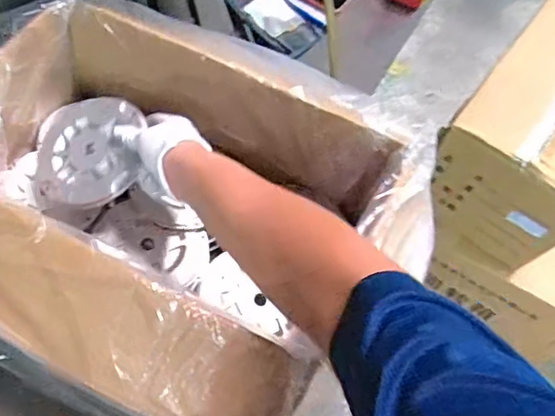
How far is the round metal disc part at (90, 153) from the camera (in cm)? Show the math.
Opposite edges: (92, 97), (92, 209)
Actual span ≈ 12.8 cm
Apparent span = 209 − 97 = 112 px
Focal length ≈ 540 px
Distance = focal length × actual span ÷ apparent span = 540 × 12.8 ÷ 112 = 61.7 cm
